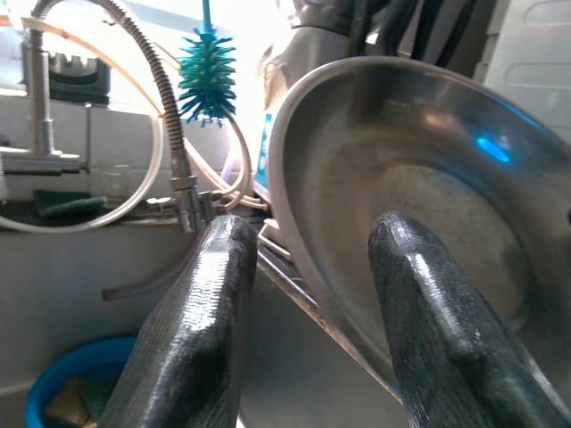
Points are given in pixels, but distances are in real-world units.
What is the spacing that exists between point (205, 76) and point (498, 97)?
0.245 metres

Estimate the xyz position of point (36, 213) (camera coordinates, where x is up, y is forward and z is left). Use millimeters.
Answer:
(4, 398, 287)

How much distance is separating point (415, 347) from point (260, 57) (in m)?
0.451

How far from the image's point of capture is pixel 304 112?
0.496 ft

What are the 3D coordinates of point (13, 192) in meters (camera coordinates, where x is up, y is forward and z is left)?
(0.028, 0.396, 0.310)

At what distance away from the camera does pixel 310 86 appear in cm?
15.3

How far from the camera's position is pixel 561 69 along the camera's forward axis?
44.5 cm

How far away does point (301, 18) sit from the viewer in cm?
42.9

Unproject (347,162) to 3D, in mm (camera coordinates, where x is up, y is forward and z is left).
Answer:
(26, 173, -29)

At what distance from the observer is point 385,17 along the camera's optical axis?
35.7 cm

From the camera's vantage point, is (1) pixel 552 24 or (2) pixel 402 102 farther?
(1) pixel 552 24

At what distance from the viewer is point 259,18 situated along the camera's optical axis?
479mm

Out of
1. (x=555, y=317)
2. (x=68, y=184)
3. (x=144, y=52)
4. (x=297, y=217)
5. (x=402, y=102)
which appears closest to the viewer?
(x=297, y=217)

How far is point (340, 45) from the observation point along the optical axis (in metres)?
0.413

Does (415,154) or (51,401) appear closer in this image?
(415,154)

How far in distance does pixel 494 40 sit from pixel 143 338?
1.760 feet

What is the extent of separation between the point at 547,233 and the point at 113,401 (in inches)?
8.36

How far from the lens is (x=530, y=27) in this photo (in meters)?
0.427

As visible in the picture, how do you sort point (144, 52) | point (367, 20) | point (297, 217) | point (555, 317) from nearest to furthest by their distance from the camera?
point (297, 217)
point (555, 317)
point (144, 52)
point (367, 20)

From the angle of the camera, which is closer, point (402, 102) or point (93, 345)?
point (402, 102)

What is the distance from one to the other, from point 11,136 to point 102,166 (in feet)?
0.323

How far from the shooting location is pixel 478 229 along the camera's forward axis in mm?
188

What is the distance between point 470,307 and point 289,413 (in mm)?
344
